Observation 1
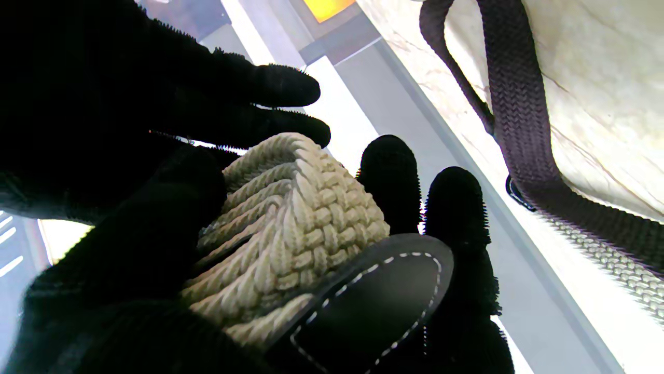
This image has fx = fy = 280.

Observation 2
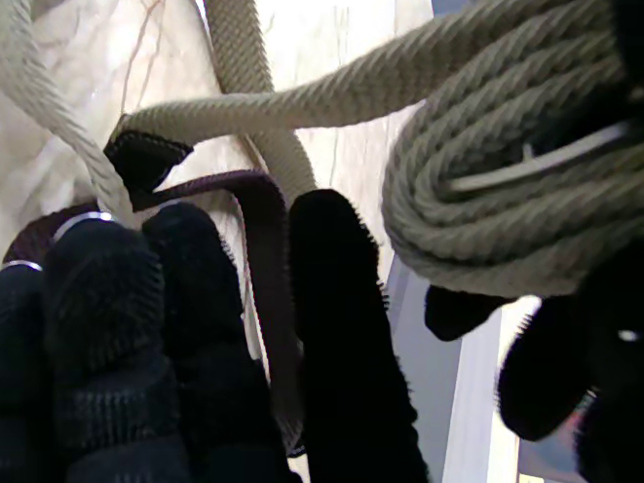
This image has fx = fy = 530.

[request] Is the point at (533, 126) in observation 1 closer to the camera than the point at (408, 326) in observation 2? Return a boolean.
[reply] True
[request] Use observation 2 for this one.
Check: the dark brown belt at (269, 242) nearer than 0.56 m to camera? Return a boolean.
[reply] True
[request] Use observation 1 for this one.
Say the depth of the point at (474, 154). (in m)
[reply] 0.358 m.
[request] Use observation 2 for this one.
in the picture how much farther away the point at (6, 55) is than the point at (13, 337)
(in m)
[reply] 0.063 m.
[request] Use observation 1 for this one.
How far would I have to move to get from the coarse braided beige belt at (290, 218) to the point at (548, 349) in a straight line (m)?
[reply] 0.418 m.
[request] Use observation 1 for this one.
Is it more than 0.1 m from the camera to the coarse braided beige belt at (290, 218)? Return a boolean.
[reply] False
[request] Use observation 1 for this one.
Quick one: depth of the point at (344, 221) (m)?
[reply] 0.065 m.
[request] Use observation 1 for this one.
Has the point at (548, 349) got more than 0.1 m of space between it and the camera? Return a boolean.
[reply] True
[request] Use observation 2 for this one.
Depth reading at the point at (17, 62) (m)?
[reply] 0.146 m.
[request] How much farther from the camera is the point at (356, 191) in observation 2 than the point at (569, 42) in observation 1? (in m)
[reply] 0.384 m.
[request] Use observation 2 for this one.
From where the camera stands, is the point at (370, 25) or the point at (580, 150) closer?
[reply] The point at (580, 150).
